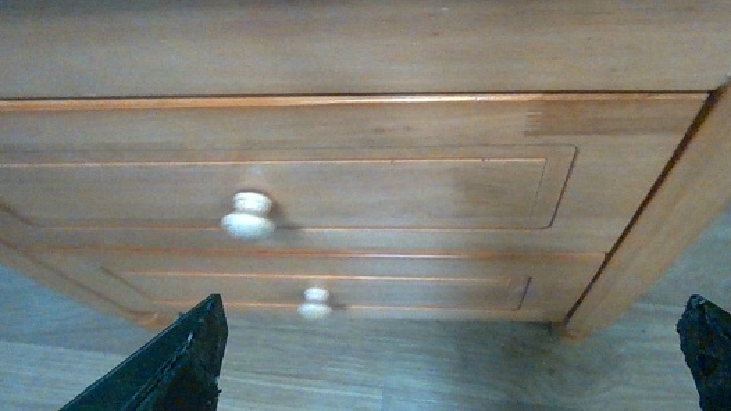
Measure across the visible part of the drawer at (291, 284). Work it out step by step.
True size ≈ 36.3 cm
Edge pixels: (81, 282), (585, 287)
Size in pixels = √((585 − 81)² + (287 − 282)²) = 504 px
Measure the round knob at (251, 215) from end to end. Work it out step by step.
True size ≈ 1.8 cm
Edge pixels: (225, 215), (267, 215)
Size in pixels = 267 − 225 = 42 px
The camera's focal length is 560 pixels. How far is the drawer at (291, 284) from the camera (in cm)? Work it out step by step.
Distance = focal length × true size ÷ size in pixels = 560 × 36.3 ÷ 504 = 40.3 cm
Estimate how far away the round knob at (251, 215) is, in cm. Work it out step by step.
Distance = focal length × true size ÷ size in pixels = 560 × 1.8 ÷ 42 = 24.0 cm
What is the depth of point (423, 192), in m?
0.247
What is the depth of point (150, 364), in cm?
7.8
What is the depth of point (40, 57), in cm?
17.4
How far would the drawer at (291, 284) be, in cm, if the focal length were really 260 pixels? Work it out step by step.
Distance = focal length × true size ÷ size in pixels = 260 × 36.3 ÷ 504 = 18.7 cm
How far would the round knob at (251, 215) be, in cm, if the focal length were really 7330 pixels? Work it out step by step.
Distance = focal length × true size ÷ size in pixels = 7330 × 1.8 ÷ 42 = 314.1 cm
